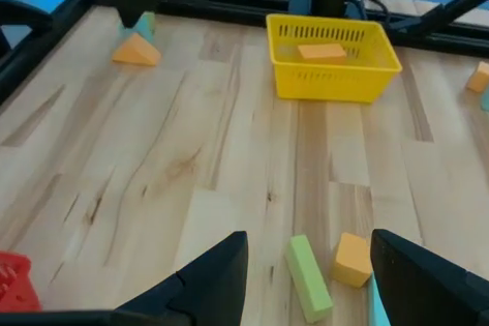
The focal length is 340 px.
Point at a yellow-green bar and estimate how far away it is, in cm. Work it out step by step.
Location: (308, 277)
Edges: (291, 238), (322, 319)
Span in pixels = √((322 - 291)² + (319 - 238)²) = 87 px
Actual span ≈ 6.4 cm
Distance = focal length · actual span / span in pixels = 340 · 6.4 / 87 = 25.0 cm
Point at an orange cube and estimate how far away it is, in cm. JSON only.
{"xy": [354, 258], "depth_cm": 26.1}
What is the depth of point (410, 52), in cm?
52.3
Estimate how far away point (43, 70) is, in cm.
40.0
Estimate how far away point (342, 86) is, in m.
0.401
